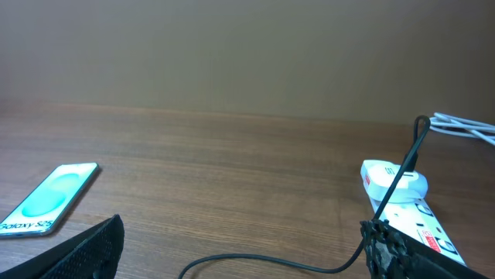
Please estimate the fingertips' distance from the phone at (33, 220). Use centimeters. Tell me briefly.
35.6 centimeters, roughly.
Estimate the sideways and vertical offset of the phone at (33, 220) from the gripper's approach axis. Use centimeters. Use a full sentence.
Move the gripper 27.1 centimeters to the left and 15.5 centimeters down.
